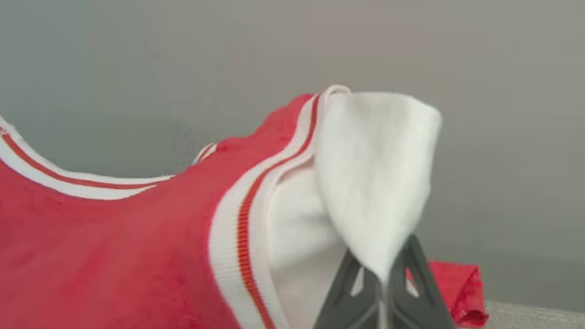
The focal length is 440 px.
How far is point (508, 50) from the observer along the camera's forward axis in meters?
0.284

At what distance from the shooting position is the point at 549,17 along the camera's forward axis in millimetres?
260

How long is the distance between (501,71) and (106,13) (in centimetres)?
30.4

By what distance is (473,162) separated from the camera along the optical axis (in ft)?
1.167

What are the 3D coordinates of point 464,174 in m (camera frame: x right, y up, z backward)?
(0.152, -0.008, -0.366)

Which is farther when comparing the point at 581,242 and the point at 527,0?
the point at 581,242

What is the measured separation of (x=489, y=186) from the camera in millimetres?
367

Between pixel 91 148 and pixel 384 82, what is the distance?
0.332 metres

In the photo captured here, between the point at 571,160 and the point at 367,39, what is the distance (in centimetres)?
19.3

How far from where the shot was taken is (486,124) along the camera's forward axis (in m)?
0.327

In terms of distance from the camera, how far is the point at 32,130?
0.512 metres

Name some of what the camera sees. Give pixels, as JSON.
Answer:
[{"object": "garment", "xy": [24, 282]}]

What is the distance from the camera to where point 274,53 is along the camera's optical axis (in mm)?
348

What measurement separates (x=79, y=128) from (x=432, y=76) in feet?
1.180

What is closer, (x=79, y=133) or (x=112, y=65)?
(x=112, y=65)

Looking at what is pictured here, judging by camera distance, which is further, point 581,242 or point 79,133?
point 79,133

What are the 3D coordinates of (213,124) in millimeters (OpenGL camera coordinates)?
(-70, 36, -421)

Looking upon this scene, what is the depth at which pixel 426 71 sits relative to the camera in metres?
0.314
